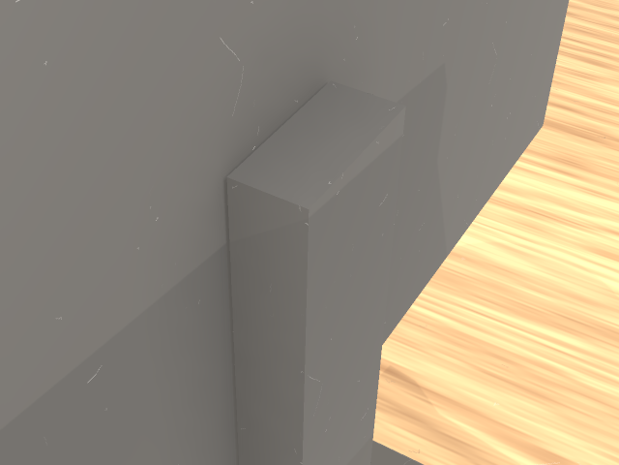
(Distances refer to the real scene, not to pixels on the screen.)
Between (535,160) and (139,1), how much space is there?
570 mm

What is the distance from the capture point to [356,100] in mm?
293

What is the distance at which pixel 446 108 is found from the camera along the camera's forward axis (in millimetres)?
415

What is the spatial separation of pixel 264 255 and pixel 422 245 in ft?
0.63

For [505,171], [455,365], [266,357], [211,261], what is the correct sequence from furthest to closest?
[455,365] → [505,171] → [266,357] → [211,261]

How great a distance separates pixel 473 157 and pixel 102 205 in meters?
0.29

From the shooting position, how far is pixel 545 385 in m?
0.58

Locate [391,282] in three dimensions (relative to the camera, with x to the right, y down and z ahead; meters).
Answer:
(0.035, 0.021, 0.433)

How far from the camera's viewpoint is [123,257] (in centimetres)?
23.7

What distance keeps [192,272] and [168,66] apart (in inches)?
2.58

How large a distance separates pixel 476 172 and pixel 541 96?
92 mm

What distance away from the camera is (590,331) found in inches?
24.08

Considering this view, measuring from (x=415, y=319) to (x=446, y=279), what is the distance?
42 millimetres

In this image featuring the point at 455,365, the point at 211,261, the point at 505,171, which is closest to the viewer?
the point at 211,261

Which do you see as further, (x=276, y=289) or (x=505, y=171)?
(x=505, y=171)

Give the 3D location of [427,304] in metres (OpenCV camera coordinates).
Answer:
(0.073, 0.045, 0.626)

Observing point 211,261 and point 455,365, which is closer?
point 211,261

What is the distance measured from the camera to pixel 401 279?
44.6 centimetres

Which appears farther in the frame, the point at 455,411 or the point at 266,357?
the point at 455,411

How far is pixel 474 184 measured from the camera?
19.62 inches

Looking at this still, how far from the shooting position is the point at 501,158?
1.733ft

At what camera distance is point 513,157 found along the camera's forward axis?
551mm

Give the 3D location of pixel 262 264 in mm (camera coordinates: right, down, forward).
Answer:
(-13, 9, 278)
